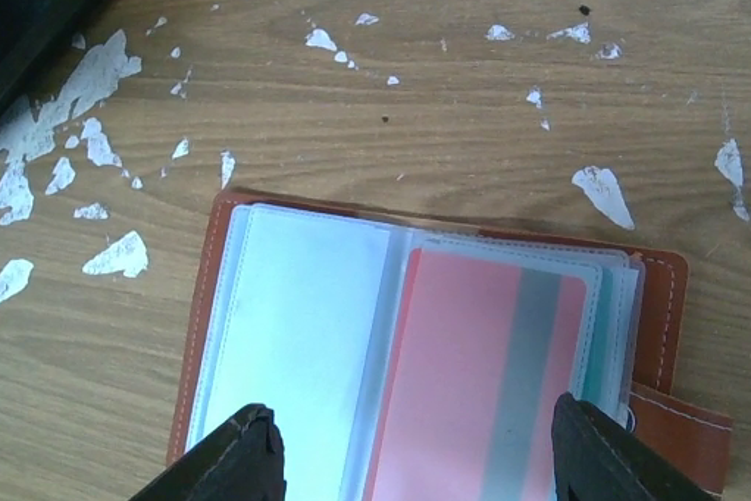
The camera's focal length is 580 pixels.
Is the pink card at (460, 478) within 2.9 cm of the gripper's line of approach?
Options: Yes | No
No
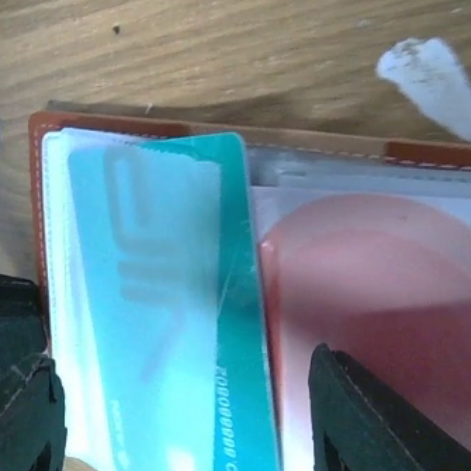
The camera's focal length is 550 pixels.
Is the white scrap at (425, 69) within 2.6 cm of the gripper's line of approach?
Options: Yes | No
No
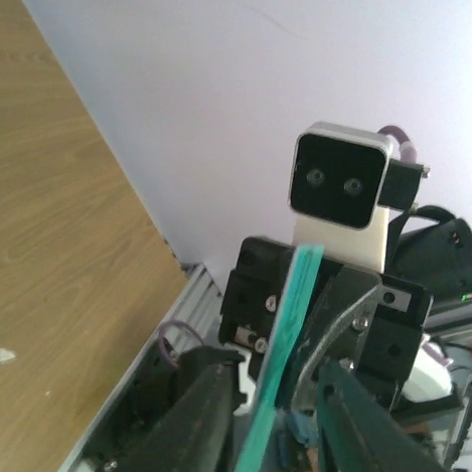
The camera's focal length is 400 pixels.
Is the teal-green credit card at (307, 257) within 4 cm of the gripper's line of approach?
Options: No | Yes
Yes
